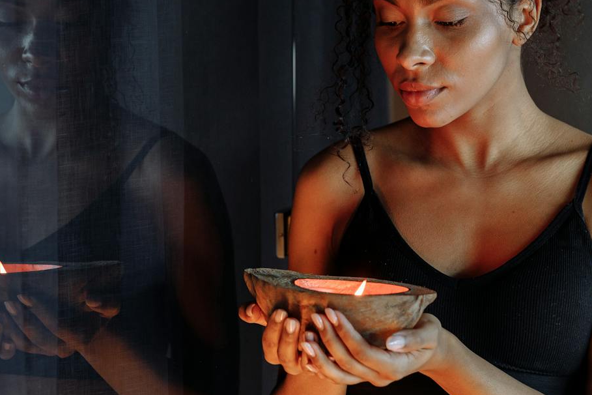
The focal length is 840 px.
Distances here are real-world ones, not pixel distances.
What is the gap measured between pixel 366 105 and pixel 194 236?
45 centimetres

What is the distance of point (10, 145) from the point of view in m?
0.79

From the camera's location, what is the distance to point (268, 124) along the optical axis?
1.58m

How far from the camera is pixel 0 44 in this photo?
0.76 metres

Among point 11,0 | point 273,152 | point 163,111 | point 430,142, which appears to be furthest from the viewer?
point 273,152

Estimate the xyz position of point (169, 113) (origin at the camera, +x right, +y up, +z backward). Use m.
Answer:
(-0.16, 0.11, -1.07)

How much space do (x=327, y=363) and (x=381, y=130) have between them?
0.55 meters

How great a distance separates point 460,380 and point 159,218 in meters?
0.41

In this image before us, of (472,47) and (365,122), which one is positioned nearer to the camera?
(472,47)

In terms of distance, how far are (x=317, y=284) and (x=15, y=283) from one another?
1.04 feet

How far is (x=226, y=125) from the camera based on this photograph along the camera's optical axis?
131 cm

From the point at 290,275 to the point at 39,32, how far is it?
360mm

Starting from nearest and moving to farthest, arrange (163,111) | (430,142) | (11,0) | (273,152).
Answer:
1. (11,0)
2. (163,111)
3. (430,142)
4. (273,152)

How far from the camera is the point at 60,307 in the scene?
33.5 inches

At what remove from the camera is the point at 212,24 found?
123 cm

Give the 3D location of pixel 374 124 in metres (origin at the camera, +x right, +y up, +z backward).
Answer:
(0.18, 0.17, -1.89)

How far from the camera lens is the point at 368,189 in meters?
1.22

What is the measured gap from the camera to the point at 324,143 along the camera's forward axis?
179 cm

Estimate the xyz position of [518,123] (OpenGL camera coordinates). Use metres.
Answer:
(0.33, 0.11, -1.24)

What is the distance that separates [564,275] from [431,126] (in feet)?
0.84

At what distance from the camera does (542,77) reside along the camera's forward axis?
178 centimetres

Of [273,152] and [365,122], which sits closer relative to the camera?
[365,122]

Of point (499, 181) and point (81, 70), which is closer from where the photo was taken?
point (81, 70)
